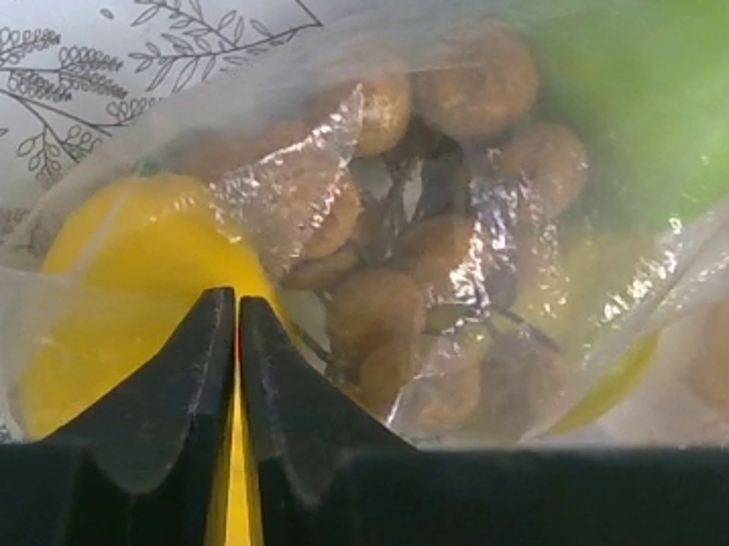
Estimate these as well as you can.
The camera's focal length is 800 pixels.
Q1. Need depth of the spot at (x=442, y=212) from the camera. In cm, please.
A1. 18.2

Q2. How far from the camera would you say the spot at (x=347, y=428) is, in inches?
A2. 3.4

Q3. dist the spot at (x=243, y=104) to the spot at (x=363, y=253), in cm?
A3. 4.3

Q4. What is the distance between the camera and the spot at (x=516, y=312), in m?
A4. 0.186

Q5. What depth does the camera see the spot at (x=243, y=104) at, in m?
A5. 0.174

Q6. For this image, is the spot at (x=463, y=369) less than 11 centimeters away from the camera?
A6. No

